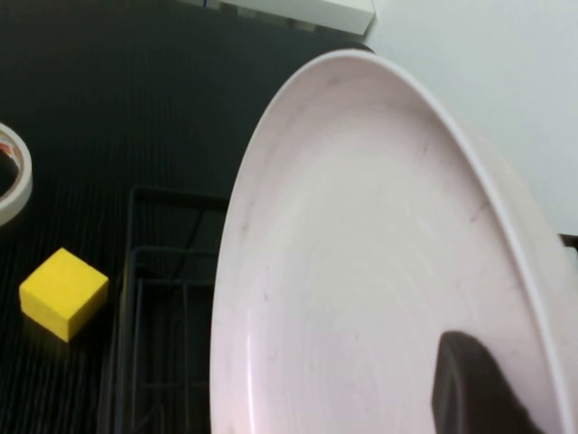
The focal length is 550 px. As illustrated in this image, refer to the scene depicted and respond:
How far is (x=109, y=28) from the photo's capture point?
50.2cm

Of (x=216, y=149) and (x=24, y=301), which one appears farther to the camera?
(x=216, y=149)

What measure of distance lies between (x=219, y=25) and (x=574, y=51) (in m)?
0.324

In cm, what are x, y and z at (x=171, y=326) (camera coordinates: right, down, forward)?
(-7.6, 6.4, 35.7)

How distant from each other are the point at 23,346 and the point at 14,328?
0.013 metres

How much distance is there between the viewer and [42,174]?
0.401 meters

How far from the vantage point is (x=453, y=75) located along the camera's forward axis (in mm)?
530

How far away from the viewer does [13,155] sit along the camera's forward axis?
39.6cm

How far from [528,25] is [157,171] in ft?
1.055

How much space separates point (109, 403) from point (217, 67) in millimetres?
322

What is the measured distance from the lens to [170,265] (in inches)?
15.17

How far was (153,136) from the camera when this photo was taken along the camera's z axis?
0.453 meters

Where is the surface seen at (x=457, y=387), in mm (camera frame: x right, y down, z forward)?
(30, 28, 96)

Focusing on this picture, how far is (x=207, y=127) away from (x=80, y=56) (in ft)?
0.403

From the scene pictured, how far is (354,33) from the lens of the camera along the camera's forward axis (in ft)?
2.154

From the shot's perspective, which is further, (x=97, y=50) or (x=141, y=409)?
(x=97, y=50)

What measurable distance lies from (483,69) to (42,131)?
1.229 ft

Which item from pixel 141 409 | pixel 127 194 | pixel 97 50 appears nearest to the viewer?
pixel 141 409

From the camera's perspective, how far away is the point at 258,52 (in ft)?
1.804

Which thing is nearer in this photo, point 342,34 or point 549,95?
point 549,95

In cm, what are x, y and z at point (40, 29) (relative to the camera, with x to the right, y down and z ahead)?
(-21.2, -17.1, 47.5)

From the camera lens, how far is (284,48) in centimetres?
56.6

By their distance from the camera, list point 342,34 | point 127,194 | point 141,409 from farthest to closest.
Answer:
1. point 342,34
2. point 127,194
3. point 141,409
